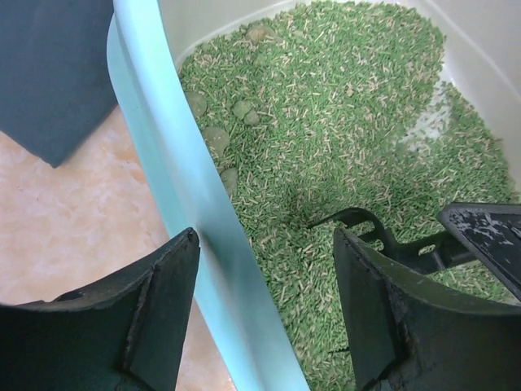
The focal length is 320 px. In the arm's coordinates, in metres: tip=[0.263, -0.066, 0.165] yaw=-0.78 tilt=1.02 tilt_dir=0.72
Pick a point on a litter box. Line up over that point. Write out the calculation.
Litter box: pixel (155, 32)
Going straight down, the gripper lands at: (253, 239)
Offset right in the picture ≈ -0.051 m
Offset up in the picture ≈ 0.089 m
Picture right, in the arm's axes = (cos(yaw), sin(yaw)) = (cos(-0.78), sin(-0.78)) = (0.711, -0.703)
Picture up, in the arm's axes = (-sin(yaw), cos(yaw)) = (0.703, 0.711)
Move = offset right × picture right + offset up × picture up = -0.051 × (0.711, -0.703) + 0.089 × (0.703, 0.711) = (0.026, 0.099) m
Goal = tip + move = (0.263, -0.066) + (0.026, 0.099) = (0.289, 0.033) m
Length of the move = √(0.026² + 0.099²) = 0.102 m
Lined up already (within 0.02 m)? 0.102 ≥ 0.02, so no
